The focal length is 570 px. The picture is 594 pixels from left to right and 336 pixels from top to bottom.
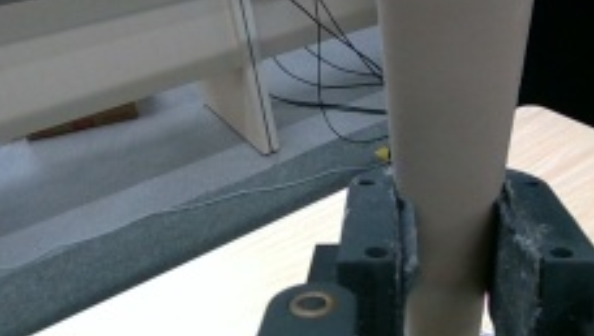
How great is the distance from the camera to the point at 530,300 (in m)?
0.075

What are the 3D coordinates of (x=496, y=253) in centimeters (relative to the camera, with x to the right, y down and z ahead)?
(3.4, 1.5, 9.3)

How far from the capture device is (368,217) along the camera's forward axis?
0.088m

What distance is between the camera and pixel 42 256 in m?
1.767

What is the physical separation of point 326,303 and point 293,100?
235.7cm

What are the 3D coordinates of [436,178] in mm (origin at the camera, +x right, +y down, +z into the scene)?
(22, 2, 87)

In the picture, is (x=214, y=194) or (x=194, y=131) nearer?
(x=214, y=194)

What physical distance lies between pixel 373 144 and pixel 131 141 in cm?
93.6

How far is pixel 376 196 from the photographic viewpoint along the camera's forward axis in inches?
3.77

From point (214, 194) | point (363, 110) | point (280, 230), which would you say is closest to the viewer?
point (280, 230)

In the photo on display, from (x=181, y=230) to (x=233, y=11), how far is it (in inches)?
26.61

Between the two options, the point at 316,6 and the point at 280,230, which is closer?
the point at 280,230

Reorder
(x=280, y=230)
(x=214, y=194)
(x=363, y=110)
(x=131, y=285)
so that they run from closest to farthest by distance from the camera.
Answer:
(x=280, y=230) → (x=131, y=285) → (x=214, y=194) → (x=363, y=110)

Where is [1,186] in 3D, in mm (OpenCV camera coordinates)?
(-1002, 64, 2158)

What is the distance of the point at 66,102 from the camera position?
167.1 cm

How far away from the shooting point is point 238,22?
178.3cm

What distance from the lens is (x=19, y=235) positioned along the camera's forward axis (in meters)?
1.880

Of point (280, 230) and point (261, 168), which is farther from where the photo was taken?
point (261, 168)

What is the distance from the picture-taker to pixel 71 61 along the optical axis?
5.350 feet

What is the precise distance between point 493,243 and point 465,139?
0.081ft

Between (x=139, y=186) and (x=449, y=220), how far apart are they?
6.598 ft

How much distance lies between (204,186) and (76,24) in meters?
0.628

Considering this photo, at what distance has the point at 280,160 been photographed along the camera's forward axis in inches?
80.35
